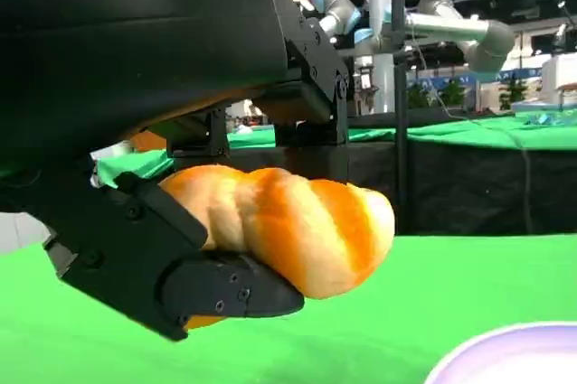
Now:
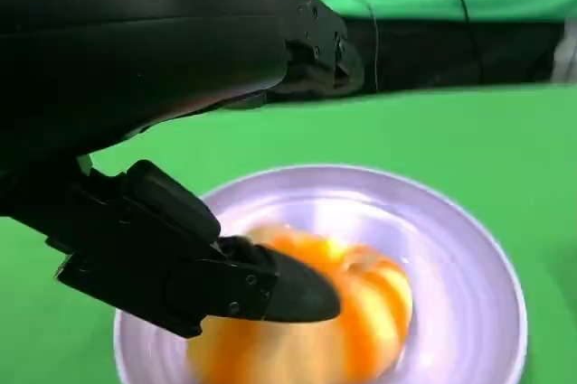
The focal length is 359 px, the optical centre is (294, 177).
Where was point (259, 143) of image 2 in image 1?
[451, 278]
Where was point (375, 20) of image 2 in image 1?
[525, 150]
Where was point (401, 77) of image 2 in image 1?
[557, 211]
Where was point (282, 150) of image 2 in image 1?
[490, 290]
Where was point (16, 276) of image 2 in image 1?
out of view
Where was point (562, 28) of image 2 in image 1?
out of view
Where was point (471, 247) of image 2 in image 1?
out of view
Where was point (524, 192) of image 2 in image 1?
out of view
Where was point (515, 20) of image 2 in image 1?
out of view
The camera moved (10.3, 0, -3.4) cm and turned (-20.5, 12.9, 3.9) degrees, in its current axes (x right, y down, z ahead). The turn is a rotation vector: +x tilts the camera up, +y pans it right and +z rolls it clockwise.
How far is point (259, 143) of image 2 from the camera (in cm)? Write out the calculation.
Match in image 1: (451, 278)
Lens distortion: small
Without the rotation = (451, 278) rotated by (20.5, -12.9, -3.9) degrees = (360, 137)
Shift in x = 360 - 259 = 101 px
Pixels from centre = 360 - 294 = 66 px
Depth = (focal length * move right - pixels from centre * move ahead) / shift = (359 * 10.3 - 66 * (-3.4)) / 101 = (3697.7 - (-224.4)) / 101 = 3922.1 / 101 = 38.8 cm
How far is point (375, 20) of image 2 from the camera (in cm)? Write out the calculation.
Match in image 1: (525, 150)
Lens distortion: small
Without the rotation = (525, 150) rotated by (20.5, -12.9, -3.9) degrees = (433, 9)
Shift in x = 433 - 375 = 58 px
Pixels from centre = 433 - 294 = 139 px
Depth = (focal length * move right - pixels from centre * move ahead) / shift = (359 * 10.3 - 139 * (-3.4)) / 58 = (3697.7 - (-472.6)) / 58 = 4170.3 / 58 = 71.9 cm
